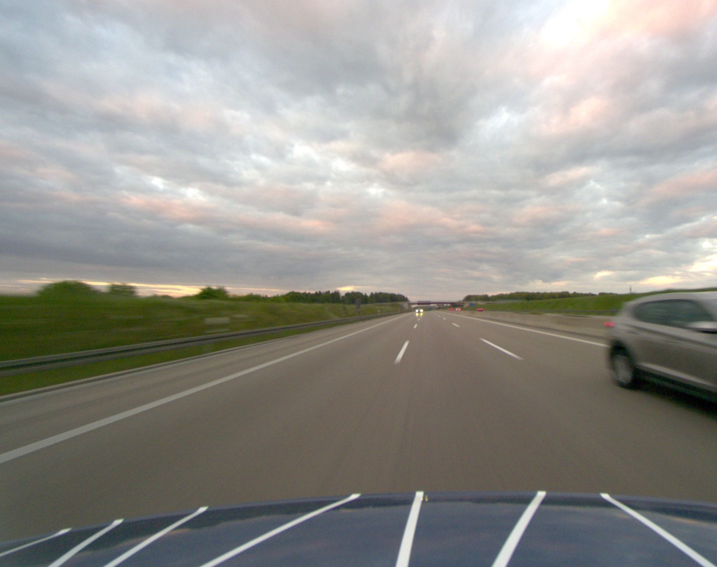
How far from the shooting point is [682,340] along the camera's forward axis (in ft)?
18.5

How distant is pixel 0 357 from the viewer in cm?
1152

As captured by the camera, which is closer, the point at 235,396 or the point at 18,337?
the point at 235,396

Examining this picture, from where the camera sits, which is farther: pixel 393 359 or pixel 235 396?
pixel 393 359

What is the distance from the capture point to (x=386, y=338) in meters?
19.9

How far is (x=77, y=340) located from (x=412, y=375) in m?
11.9

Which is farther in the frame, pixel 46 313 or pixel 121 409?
pixel 46 313

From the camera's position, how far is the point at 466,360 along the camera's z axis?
1053 cm

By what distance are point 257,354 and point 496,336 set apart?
1151 centimetres

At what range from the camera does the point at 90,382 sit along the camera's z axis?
1038cm

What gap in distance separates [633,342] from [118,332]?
57.7 feet

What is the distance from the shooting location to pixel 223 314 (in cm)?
2336

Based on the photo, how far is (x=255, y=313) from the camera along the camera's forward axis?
2705cm

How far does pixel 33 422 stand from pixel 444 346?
11.7m

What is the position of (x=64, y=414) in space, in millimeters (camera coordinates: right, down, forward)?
(-5029, 2330, 7162)

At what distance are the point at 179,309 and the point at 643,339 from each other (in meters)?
20.3

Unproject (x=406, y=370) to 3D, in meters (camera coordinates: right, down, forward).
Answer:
(1.34, 2.32, 9.34)

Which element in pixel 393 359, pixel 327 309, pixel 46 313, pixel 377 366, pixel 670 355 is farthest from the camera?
pixel 327 309

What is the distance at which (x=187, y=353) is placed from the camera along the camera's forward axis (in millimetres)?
14820

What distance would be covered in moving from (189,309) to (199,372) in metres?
11.5

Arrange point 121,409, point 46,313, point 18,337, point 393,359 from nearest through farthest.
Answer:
point 121,409
point 393,359
point 18,337
point 46,313

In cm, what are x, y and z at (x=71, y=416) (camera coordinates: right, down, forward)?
(-481, 232, 701)

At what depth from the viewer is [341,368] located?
33.9ft
